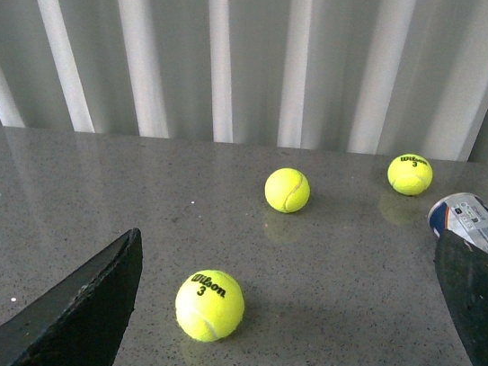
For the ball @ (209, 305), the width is 6.7 centimetres.
